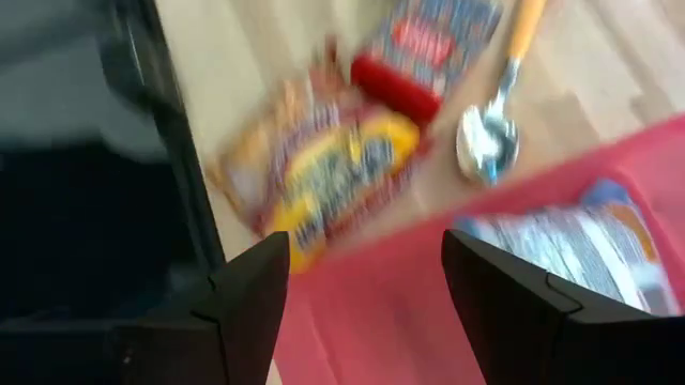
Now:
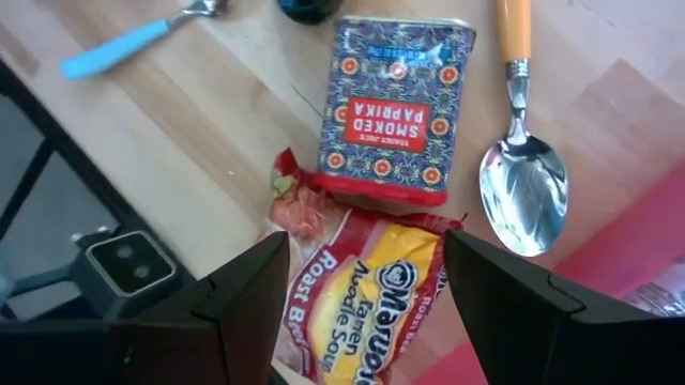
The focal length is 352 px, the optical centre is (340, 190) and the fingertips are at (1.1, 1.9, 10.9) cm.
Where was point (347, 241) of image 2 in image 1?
[353, 108]
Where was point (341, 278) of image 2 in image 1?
[338, 133]
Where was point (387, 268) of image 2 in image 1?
[375, 139]
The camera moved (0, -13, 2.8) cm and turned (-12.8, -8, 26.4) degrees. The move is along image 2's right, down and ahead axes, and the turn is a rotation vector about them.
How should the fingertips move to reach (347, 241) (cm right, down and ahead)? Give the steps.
In image 1: (353, 108)
Lens distortion: small
With the camera's turn undone = (353, 108) rotated by (12.8, 8, -26.4) degrees = (344, 12)
Shift in y = 12 − 241 = -229 px
Pixels from centre = 12 − 190 = -178 px
Depth = (focal length × move down − pixels from centre × move ahead) / shift = (352 × (-13) − (-178) × 2.8) / (-229) = (-4576 − (-498.4)) / (-229) = -4077.6 / (-229) = 17.8 cm
Right of the camera = (x − centre x) × depth / focal length = (347 − 340) × 17.8 / 352 = 0.4 cm
Down from the camera = (y − centre y) × depth / focal length = (241 − 190) × 17.8 / 352 = 2.6 cm
Offset = (right, down, depth) − fingertips = (0.4, 2.6, 17.8) − (1.1, 1.9, 10.9) = (-0.7, 0.7, 6.9) cm
Between the fingers? no
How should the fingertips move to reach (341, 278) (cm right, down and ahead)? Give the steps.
In image 1: (338, 133)
Lens distortion: small
With the camera's turn undone = (338, 133) rotated by (12.8, 8, -26.4) degrees = (342, 46)
Shift in y = 46 − 278 = -232 px
Pixels from centre = 46 − 190 = -144 px
Depth = (focal length × move down − pixels from centre × move ahead) / shift = (352 × (-13) − (-144) × 2.8) / (-232) = (-4576 − (-403.2)) / (-232) = -4172.8 / (-232) = 18.0 cm
Right of the camera = (x − centre x) × depth / focal length = (341 − 340) × 18.0 / 352 = 0.1 cm
Down from the camera = (y − centre y) × depth / focal length = (278 − 190) × 18.0 / 352 = 4.5 cm
Offset = (right, down, depth) − fingertips = (0.1, 4.5, 18.0) − (1.1, 1.9, 10.9) = (-1.0, 2.6, 7.1) cm
Between the fingers? no
